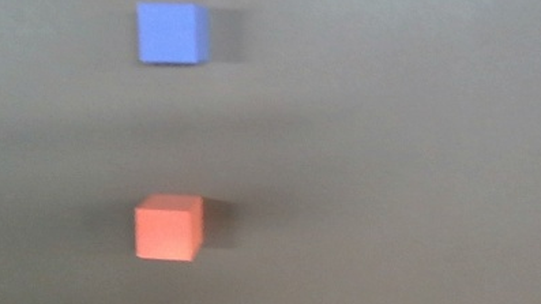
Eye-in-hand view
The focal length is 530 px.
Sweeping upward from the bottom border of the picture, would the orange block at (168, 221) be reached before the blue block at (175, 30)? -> Yes
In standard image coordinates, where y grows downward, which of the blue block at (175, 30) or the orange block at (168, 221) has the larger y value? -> The orange block
